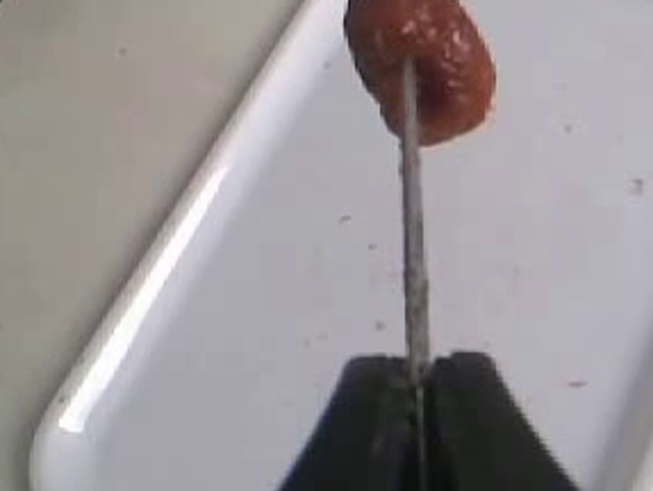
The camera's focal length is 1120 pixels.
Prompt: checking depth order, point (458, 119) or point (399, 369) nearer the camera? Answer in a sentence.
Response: Of point (399, 369) and point (458, 119), the one nearer the lens is point (399, 369).

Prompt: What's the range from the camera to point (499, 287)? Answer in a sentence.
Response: In this image, the depth of point (499, 287) is roughly 0.352 meters.

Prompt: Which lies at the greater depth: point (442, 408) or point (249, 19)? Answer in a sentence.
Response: From the camera's viewpoint, the farther of point (442, 408) and point (249, 19) is point (249, 19).

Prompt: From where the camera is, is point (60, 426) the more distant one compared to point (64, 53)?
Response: No

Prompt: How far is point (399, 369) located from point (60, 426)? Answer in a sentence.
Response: Point (399, 369) and point (60, 426) sit about 0.295 meters from each other.

